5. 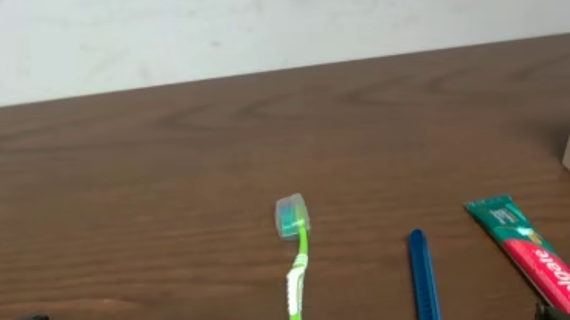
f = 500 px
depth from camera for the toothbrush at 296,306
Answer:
Its depth is about 30.9 centimetres.
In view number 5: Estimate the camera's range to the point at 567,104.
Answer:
49.9 centimetres.
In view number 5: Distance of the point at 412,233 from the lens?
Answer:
That's 34.5 centimetres.
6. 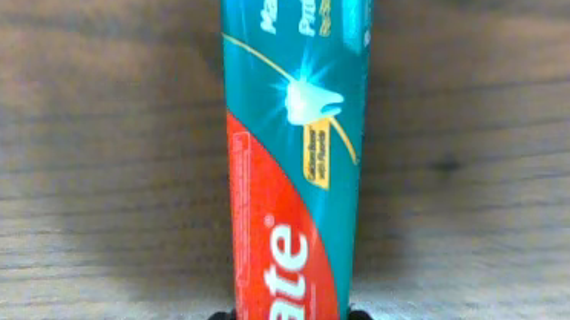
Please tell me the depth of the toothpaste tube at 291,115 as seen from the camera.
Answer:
7.1 centimetres, roughly.
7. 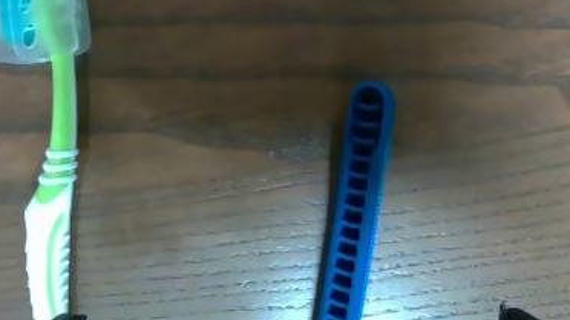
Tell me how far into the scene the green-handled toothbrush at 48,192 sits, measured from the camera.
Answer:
Close to 12.7 centimetres.
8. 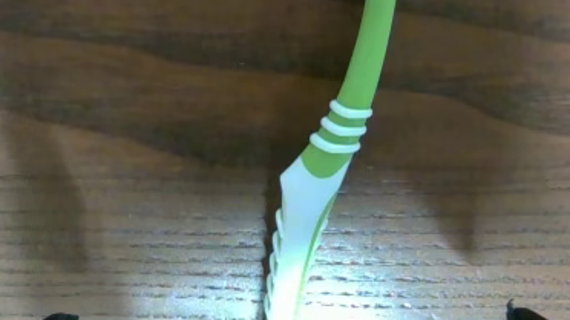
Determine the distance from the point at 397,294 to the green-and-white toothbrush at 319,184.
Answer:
Around 3.8 centimetres, point to point.
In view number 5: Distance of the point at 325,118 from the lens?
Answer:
The depth is 51.1 centimetres.
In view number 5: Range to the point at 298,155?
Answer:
It's roughly 45.6 centimetres from the lens.
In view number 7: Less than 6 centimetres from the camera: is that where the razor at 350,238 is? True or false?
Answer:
false
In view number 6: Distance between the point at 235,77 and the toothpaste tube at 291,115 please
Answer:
Around 1.0 centimetres.
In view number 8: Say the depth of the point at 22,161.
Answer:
Depth: 10.2 centimetres.
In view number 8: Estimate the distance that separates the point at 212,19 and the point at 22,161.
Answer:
I'd say 4.9 centimetres.
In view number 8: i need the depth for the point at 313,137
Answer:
9.5 centimetres.
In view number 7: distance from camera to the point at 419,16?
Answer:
Its depth is about 13.0 centimetres.
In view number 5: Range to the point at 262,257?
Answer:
Estimated at 34.9 centimetres.
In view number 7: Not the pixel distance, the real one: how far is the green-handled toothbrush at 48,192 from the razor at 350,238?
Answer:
Best guess: 7.9 centimetres.
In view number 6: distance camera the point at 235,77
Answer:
Looks like 7.2 centimetres.
